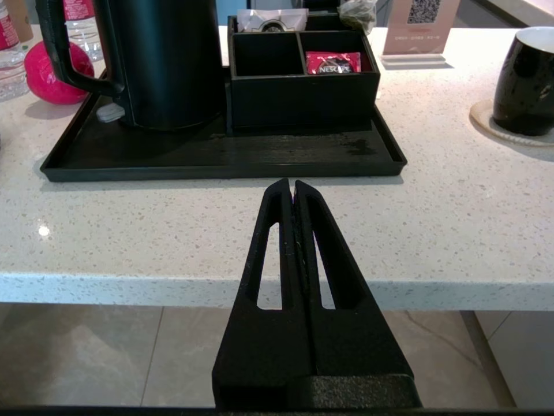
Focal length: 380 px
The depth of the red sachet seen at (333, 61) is 45.7 cm.
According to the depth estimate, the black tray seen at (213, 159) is 38.7 cm from the camera.
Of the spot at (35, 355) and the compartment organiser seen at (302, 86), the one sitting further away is the spot at (35, 355).
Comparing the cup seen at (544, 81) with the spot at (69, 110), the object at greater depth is the spot at (69, 110).
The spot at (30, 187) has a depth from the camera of 35.9 cm.
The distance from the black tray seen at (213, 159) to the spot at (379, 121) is 19.2 cm.
